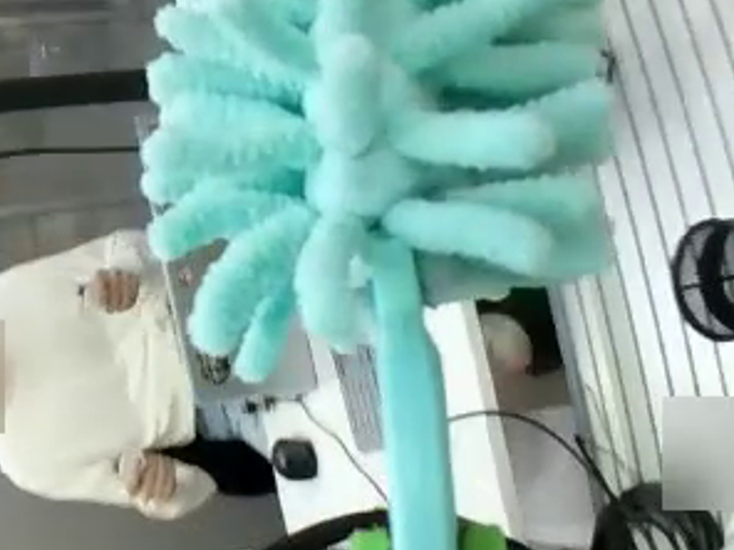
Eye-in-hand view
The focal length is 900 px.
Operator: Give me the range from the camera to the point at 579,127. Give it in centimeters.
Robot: 14.0 cm
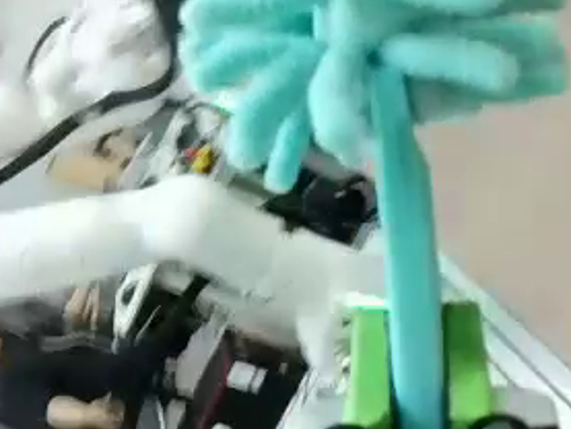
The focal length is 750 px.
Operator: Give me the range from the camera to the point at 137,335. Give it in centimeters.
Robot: 248.9 cm
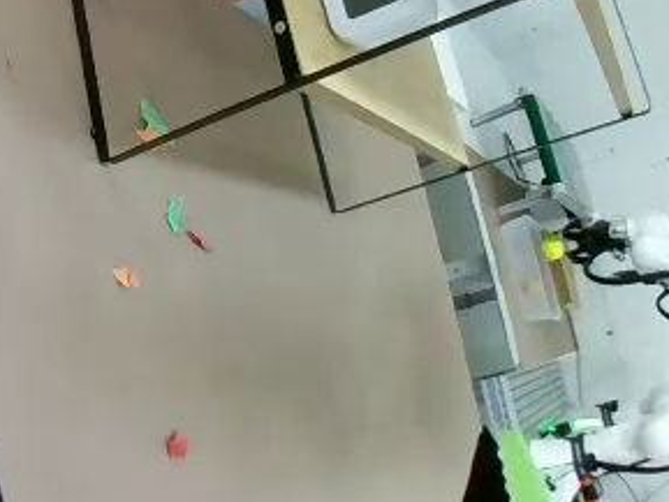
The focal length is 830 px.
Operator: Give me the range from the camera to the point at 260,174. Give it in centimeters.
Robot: 76.9 cm
